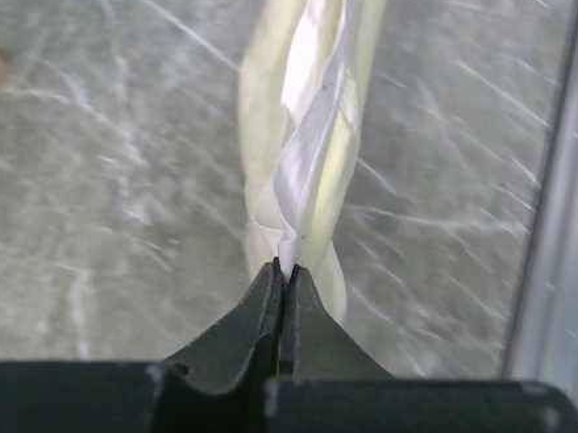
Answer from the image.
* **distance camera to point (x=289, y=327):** 9.9 cm
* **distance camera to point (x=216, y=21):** 45.0 cm
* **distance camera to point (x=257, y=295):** 11.6 cm
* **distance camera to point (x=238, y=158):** 41.1 cm
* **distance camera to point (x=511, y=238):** 38.5 cm
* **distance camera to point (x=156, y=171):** 41.1 cm
